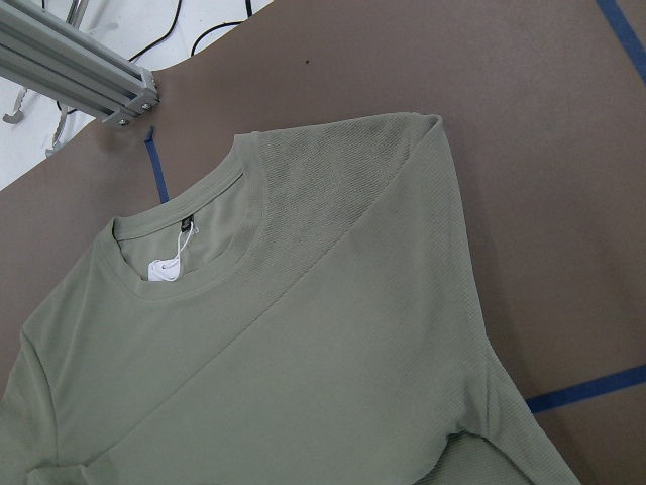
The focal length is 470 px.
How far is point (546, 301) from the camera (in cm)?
31.4
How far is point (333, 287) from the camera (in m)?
0.377
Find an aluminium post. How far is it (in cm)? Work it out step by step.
Pixel: (82, 71)
Edges: (51, 97), (89, 35)
Apparent span = √((89 − 51)² + (97 − 35)²) = 73 px
Real span ≈ 6.7 cm
Distance = focal length × real span / apparent span = 470 × 6.7 / 73 = 43.1 cm
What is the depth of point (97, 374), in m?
0.471
